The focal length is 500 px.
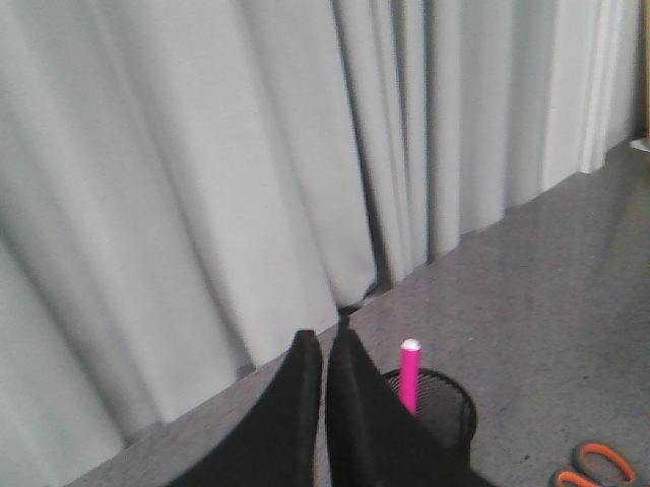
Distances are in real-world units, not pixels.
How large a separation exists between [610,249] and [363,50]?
0.46 m

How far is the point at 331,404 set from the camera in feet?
0.32

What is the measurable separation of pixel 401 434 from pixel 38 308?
40.5 centimetres

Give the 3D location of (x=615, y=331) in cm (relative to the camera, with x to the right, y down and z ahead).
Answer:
(33.0, 12.3, 57.6)

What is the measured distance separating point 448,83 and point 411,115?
0.213 ft

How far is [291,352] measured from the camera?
0.10 meters

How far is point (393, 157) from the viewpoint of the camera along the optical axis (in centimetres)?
63.1

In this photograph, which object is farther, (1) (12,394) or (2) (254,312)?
(2) (254,312)

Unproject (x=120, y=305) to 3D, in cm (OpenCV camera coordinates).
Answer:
(-17.7, 7.1, 43.5)

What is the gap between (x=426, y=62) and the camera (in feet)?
2.13

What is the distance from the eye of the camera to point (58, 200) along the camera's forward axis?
389 mm

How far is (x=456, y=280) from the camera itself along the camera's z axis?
2.280ft

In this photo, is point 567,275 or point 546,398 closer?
point 546,398

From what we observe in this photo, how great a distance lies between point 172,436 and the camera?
1.679 feet

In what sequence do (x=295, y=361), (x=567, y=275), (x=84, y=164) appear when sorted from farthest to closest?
(x=567, y=275), (x=84, y=164), (x=295, y=361)

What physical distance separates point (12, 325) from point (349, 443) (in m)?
0.38

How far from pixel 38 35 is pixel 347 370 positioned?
1.208 ft

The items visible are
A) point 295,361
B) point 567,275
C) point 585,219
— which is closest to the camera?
point 295,361

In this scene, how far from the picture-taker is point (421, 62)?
0.63m

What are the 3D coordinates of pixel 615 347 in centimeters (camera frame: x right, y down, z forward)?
(31.8, 13.6, 55.4)

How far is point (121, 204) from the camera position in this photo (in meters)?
0.41

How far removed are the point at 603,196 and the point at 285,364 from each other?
0.89 metres

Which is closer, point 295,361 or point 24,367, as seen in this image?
point 295,361
